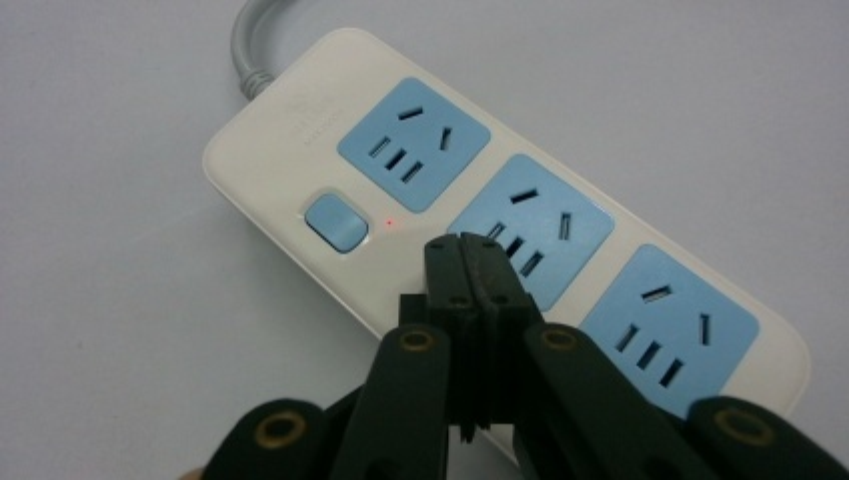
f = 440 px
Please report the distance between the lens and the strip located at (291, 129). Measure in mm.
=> Around 132 millimeters.
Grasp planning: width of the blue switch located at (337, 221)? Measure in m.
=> I'd say 0.012 meters.
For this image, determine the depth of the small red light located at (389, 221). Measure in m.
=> I'd estimate 0.120 meters.
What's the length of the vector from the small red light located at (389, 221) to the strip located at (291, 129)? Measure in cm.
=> 4.3 centimeters
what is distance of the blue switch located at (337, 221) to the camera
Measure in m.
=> 0.121 meters.
